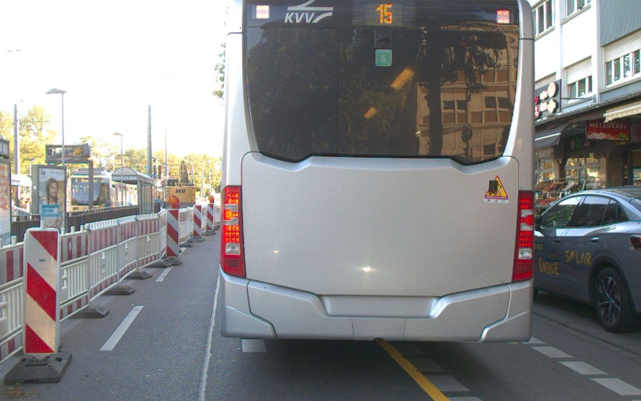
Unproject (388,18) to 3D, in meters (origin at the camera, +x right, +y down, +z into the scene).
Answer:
(0.53, -1.36, 5.79)

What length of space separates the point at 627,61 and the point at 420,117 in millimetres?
18144

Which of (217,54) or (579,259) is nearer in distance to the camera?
(579,259)

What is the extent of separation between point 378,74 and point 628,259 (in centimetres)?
422

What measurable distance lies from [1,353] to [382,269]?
311cm

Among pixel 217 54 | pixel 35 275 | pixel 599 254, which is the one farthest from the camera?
pixel 217 54

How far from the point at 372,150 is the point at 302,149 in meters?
0.54

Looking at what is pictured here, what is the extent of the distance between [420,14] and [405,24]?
0.14m

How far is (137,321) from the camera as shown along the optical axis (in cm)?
891

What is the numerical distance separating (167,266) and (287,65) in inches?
427

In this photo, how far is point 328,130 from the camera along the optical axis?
5.68 meters

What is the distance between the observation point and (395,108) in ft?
18.8

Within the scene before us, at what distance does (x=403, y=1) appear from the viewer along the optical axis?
19.0 ft

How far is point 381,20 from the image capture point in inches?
228

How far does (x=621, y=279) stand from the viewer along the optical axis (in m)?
8.44

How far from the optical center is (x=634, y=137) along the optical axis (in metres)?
21.0

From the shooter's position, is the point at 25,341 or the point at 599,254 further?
the point at 599,254

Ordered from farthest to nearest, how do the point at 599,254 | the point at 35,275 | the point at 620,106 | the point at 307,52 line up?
the point at 620,106 → the point at 599,254 → the point at 35,275 → the point at 307,52

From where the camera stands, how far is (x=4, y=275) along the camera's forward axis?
610 cm

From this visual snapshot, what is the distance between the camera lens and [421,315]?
5719 millimetres

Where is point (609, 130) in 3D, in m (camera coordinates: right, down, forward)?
(7.79, -1.81, 20.14)

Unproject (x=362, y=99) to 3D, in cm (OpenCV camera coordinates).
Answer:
(33, -74, 572)

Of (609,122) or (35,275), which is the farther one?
(609,122)
